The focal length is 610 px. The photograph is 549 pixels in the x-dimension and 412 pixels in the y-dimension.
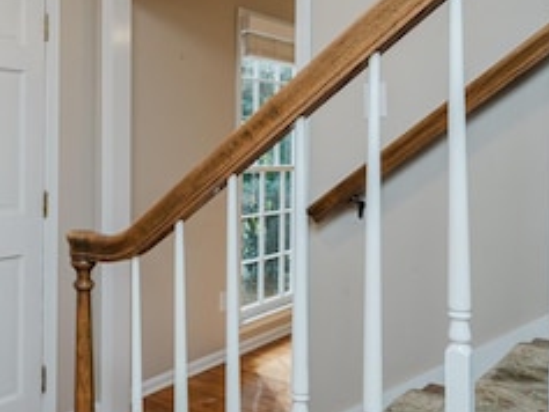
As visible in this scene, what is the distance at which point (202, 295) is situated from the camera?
3.59 metres

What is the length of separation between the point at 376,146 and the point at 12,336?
1914mm

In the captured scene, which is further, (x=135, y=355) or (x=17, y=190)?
(x=17, y=190)

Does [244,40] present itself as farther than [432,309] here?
Yes

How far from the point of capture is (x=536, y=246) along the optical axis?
6.32ft

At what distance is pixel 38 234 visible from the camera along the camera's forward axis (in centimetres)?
244

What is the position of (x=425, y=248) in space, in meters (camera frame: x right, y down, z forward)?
(0.42, 0.12, 2.07)

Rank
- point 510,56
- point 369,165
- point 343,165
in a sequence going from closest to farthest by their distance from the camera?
point 369,165 → point 510,56 → point 343,165

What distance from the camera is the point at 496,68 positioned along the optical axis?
6.09 ft

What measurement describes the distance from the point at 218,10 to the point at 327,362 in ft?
6.98

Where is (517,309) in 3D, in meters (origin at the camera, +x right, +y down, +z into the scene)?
(0.62, 0.27, 1.95)

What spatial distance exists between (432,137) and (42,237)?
1526mm

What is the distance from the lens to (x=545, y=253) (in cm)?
191

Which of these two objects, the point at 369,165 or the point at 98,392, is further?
the point at 98,392

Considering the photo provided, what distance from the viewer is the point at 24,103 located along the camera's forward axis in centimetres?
231

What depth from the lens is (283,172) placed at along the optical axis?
428cm

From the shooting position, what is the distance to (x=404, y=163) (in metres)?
2.06

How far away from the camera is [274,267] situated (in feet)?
14.2

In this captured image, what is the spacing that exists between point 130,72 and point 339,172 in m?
1.14

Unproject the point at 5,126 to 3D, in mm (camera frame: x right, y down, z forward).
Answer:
(-1063, -313, 2246)

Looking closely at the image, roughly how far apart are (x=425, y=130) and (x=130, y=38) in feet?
4.65

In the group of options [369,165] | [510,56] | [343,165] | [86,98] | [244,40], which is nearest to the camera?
[369,165]

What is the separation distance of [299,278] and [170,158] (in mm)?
2109
